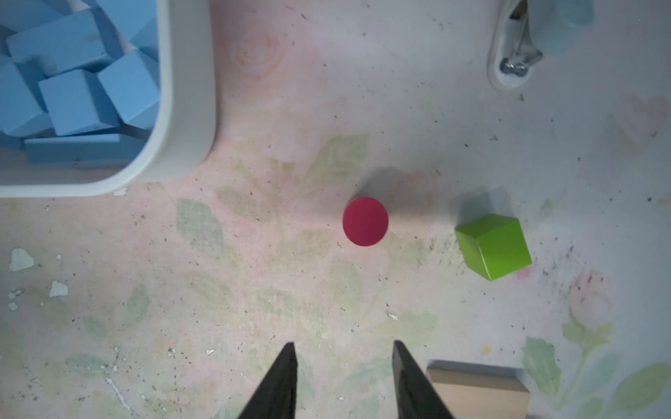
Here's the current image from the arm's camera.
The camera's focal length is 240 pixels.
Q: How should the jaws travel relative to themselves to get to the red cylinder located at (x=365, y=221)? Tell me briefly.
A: The move is 0.016 metres right, 0.018 metres up and 0.071 metres forward.
